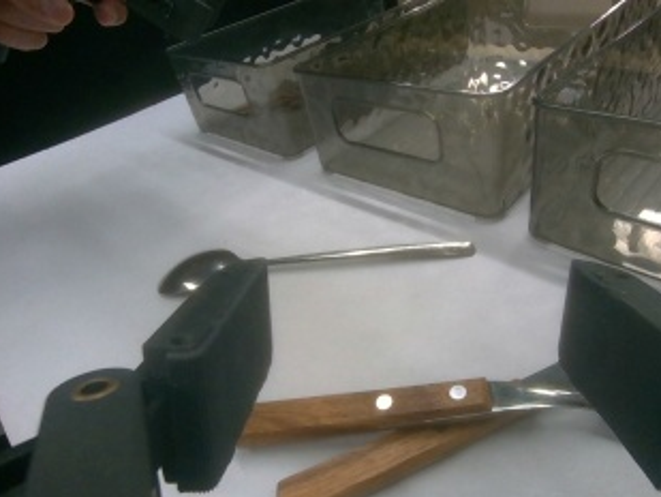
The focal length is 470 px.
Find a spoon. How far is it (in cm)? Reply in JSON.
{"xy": [176, 283], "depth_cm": 27.2}
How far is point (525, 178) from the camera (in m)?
0.278
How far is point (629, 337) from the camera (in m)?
0.080
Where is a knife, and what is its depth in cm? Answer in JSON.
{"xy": [460, 401], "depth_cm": 16.1}
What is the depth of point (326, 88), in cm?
29.4
